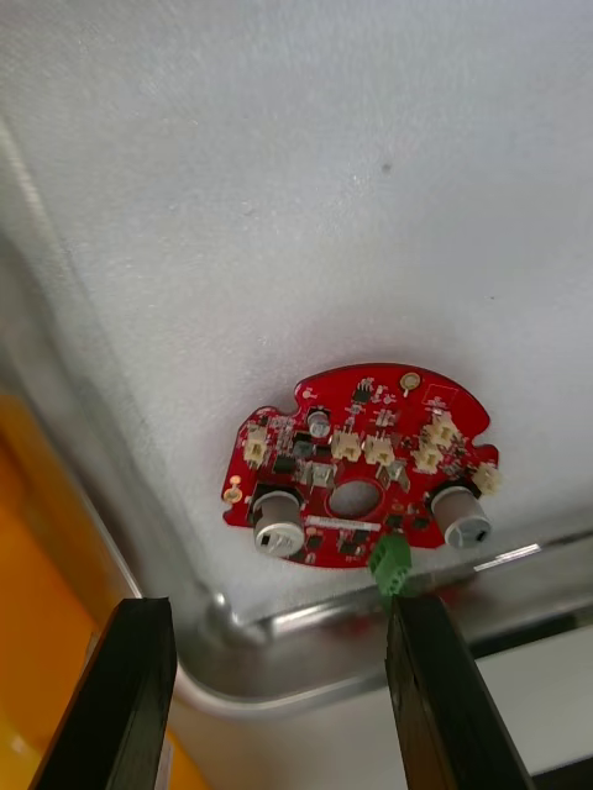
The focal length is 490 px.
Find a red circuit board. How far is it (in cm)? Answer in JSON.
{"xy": [404, 407], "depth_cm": 14.9}
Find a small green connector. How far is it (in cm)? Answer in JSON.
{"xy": [389, 563], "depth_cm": 17.3}
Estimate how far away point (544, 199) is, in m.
0.145
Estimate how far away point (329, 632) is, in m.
0.187
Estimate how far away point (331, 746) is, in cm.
22.3
